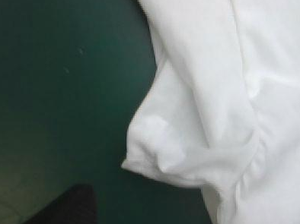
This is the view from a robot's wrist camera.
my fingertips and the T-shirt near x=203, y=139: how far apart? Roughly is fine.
About 106 millimeters
